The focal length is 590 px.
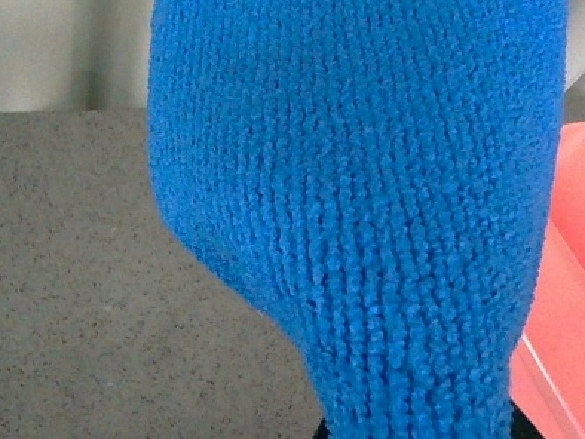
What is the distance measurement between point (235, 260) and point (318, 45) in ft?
0.13

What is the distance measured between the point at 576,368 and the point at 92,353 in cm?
41.3

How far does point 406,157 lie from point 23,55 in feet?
1.39

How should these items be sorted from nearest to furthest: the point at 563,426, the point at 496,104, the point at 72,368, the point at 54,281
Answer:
the point at 496,104, the point at 563,426, the point at 72,368, the point at 54,281

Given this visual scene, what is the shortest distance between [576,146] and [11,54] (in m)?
0.49

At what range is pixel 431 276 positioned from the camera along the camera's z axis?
69 mm

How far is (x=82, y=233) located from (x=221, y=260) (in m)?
0.40

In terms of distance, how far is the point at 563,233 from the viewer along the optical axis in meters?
0.60

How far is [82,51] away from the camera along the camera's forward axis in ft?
1.57

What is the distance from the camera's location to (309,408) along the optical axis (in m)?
0.43

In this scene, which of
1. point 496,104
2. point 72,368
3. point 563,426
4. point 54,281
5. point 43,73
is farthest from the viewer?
point 43,73

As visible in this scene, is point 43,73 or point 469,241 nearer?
point 469,241

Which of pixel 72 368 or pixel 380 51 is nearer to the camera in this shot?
pixel 380 51

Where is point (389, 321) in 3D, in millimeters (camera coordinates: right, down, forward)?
(11, 12, 67)

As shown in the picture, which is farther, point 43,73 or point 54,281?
point 43,73

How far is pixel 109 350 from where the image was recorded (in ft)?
1.36

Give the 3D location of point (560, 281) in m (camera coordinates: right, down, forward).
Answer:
(0.272, 0.062, 0.576)

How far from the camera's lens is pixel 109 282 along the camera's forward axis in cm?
44.6

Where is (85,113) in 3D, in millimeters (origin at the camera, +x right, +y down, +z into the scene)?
(-178, -91, 536)

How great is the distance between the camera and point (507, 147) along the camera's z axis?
0.269ft

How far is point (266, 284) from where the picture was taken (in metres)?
0.08

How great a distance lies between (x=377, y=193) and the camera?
77mm
